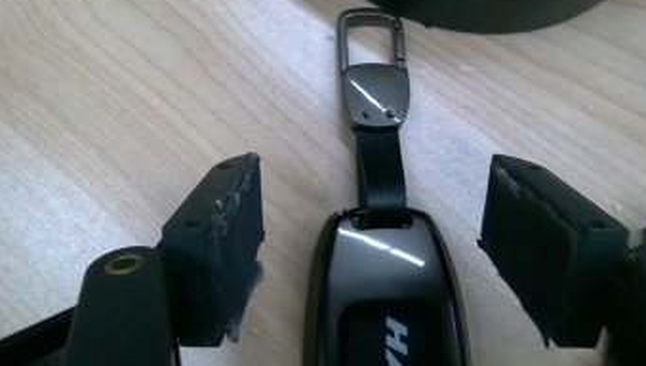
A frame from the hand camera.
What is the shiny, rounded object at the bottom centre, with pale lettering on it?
It looks like a car key fob in a glossy dark case.

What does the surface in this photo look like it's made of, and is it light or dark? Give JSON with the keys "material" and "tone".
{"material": "wood", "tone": "light"}

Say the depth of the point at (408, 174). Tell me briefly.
125 mm, roughly.

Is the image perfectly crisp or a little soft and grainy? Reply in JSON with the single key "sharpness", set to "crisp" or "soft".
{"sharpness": "soft"}

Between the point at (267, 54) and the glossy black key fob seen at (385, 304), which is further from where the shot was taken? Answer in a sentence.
I'd go with the point at (267, 54).

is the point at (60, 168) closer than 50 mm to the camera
No.

